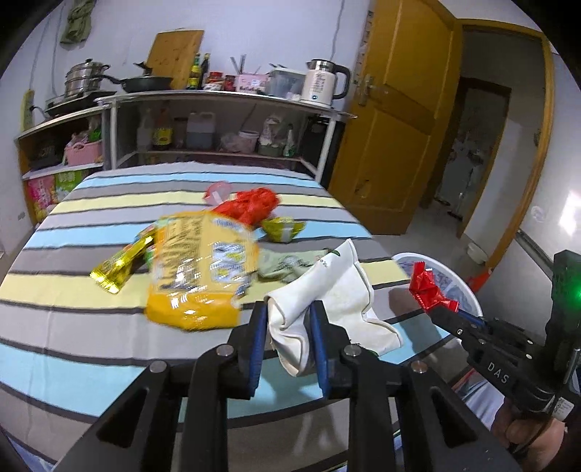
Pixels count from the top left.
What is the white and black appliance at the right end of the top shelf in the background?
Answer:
An electric kettle
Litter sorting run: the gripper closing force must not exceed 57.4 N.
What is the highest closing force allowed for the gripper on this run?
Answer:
57.4 N
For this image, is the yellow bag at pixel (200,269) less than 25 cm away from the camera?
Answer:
Yes
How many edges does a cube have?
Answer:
12 edges
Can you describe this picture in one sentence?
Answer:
Two black grippers hold crumpled wrappers at a striped surface scattered with more wrappers, with a kitchen shelf and an open door behind.
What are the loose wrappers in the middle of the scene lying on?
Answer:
A striped cover
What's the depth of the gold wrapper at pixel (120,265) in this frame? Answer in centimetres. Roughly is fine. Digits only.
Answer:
17
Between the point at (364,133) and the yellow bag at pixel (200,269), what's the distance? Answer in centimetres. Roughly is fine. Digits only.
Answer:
117
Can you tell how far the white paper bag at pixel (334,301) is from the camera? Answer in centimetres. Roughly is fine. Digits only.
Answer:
13
